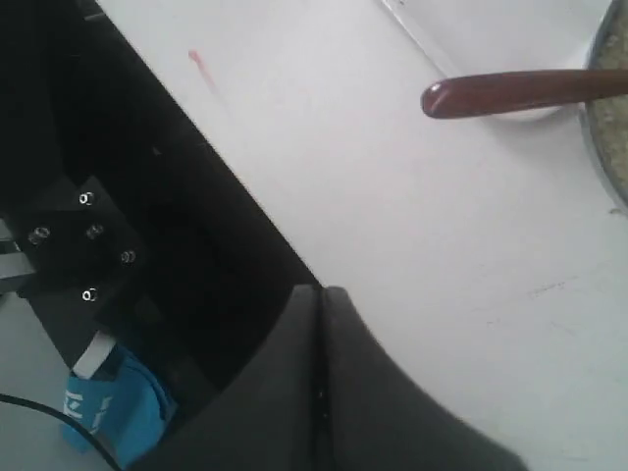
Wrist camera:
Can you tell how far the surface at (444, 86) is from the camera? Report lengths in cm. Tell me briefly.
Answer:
Looks like 19 cm.
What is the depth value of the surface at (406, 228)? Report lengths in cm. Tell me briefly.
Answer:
About 27 cm.
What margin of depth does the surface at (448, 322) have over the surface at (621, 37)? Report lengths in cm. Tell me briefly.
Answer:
Looks like 5 cm.
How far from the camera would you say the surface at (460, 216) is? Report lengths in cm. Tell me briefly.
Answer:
About 26 cm from the camera.
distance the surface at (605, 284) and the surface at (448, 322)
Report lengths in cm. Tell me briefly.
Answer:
Somewhere around 8 cm.
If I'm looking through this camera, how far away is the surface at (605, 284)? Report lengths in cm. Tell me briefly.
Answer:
I'd estimate 24 cm.
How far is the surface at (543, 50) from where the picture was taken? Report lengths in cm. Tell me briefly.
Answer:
Depth: 25 cm.
